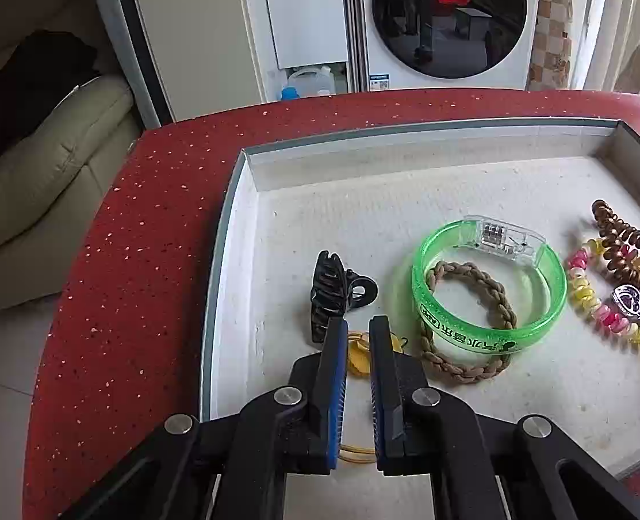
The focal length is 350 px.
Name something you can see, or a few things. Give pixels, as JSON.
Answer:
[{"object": "green bangle", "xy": [489, 339]}, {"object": "braided band", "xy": [501, 303]}]

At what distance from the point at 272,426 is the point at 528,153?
0.791ft

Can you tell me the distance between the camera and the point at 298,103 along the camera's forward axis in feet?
1.03

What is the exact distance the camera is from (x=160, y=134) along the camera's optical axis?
32.6 centimetres

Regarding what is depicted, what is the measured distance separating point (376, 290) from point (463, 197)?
90mm

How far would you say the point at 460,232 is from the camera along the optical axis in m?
0.17

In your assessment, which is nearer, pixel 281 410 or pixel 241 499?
pixel 241 499

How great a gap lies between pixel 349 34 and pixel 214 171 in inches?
28.26

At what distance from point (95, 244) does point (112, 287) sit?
2.15 inches

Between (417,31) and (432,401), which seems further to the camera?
(417,31)

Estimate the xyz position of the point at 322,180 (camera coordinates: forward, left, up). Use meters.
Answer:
(0.226, -0.001, 0.051)

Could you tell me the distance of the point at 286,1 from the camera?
2.798 feet

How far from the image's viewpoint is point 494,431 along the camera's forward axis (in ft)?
0.22

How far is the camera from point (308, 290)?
180mm

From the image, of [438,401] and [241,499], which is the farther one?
[438,401]

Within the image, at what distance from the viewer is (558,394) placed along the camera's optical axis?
121 millimetres

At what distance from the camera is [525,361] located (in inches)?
5.29

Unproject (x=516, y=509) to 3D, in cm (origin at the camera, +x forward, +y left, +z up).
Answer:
(5.0, -3.7, -5.1)
